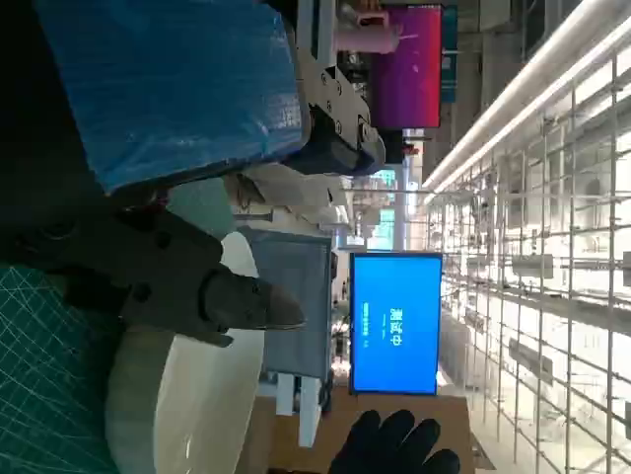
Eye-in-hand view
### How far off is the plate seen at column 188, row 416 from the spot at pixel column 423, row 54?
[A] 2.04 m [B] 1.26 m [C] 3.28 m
A

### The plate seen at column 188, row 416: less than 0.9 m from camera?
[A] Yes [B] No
A

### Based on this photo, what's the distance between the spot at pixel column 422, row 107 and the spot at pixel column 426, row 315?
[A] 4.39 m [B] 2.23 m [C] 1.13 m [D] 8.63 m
C

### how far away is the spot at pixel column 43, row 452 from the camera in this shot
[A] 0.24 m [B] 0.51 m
A

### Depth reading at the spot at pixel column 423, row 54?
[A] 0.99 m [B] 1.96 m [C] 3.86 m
B

